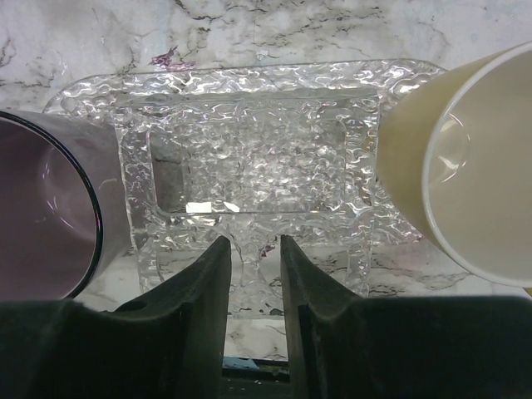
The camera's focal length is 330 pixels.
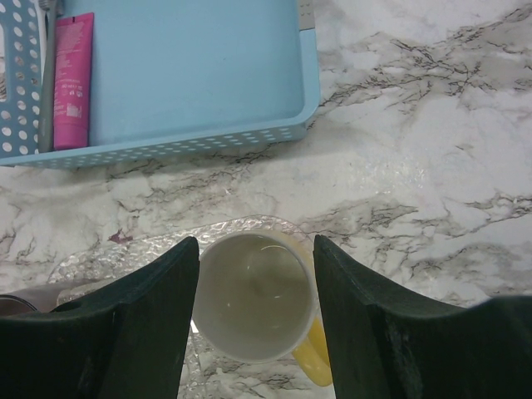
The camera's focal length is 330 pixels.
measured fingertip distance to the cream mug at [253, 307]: 13.7cm
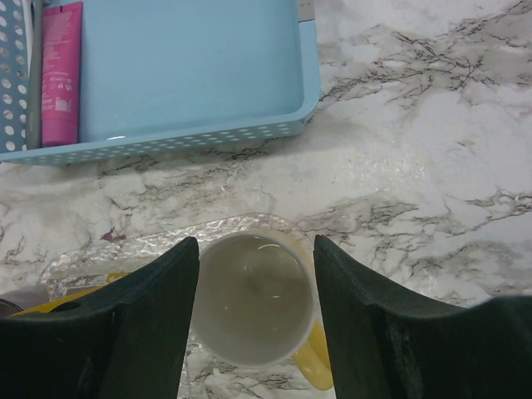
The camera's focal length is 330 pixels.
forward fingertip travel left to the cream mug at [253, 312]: 1.9cm
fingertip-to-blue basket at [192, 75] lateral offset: 6.6cm to the left
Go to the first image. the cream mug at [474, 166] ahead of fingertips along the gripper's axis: 6.6cm
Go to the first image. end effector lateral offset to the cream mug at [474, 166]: 13.6cm to the right
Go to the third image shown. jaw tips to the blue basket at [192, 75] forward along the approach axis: 21.1cm
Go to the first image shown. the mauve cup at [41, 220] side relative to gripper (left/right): left
